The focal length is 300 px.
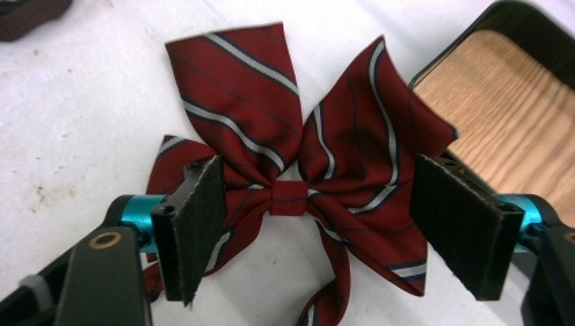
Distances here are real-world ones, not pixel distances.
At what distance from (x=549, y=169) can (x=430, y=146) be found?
0.09 meters

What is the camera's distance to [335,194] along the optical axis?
0.13 m

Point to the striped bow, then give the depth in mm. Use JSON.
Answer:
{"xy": [299, 148], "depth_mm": 145}

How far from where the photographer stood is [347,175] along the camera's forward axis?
0.449 ft

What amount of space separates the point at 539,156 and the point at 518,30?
69 millimetres

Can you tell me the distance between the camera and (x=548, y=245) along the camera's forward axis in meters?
0.06

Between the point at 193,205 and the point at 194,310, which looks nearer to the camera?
the point at 193,205

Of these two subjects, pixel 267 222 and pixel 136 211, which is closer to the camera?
pixel 136 211

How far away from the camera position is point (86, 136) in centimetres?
14.2

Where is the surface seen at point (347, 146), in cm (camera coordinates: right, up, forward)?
(2.9, 0.8, 14.3)

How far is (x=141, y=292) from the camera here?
50mm

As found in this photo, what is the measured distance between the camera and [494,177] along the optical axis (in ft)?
0.47

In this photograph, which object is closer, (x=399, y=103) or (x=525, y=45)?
(x=399, y=103)

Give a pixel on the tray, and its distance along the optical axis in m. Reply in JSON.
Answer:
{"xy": [516, 122], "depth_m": 0.152}

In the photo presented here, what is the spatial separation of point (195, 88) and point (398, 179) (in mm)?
108

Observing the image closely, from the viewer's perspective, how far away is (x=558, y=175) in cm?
14.5

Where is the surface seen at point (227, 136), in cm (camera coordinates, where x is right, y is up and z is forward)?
(-2.7, 1.2, 13.3)

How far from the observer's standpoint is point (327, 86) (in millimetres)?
160

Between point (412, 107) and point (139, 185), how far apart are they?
0.414 ft
